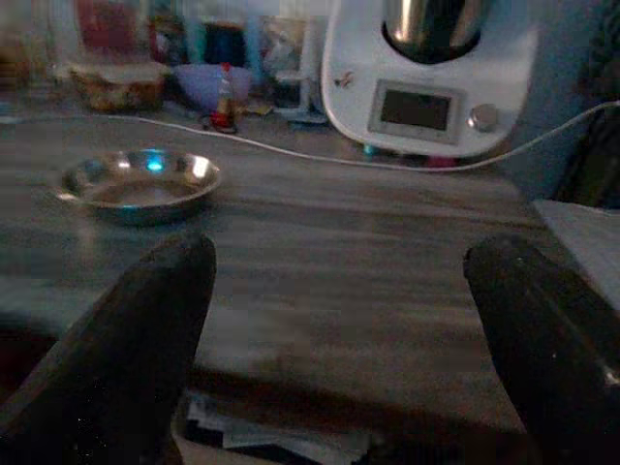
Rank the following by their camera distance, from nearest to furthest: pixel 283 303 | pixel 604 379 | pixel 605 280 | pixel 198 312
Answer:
pixel 604 379
pixel 198 312
pixel 283 303
pixel 605 280

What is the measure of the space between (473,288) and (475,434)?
0.131 meters

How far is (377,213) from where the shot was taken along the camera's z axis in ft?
1.219

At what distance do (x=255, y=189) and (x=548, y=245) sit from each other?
280 mm

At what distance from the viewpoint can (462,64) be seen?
21.06 inches

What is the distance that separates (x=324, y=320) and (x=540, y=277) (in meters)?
0.169

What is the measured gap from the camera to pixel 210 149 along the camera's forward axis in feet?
1.697

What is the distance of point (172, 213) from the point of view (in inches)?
12.77

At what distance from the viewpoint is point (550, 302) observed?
0.224ft

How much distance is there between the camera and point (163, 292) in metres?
0.072

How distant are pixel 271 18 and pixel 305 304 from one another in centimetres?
63.2

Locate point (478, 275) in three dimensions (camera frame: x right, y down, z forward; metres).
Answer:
(0.041, 0.012, 0.094)

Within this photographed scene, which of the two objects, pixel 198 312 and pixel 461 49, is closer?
pixel 198 312

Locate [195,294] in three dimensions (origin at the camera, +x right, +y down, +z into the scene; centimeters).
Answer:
(-2.5, 1.5, 8.5)

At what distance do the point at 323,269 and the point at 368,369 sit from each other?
9.1 cm

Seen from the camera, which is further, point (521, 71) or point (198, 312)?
point (521, 71)

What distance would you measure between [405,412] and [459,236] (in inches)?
7.56

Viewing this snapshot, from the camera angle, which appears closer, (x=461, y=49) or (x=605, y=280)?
(x=605, y=280)

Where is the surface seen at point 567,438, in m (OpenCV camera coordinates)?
(0.043, 0.035, 0.065)

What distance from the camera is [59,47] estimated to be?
2.166ft

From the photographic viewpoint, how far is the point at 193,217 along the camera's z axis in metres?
0.341

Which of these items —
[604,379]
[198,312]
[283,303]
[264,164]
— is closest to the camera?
[604,379]

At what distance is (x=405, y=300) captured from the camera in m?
0.254
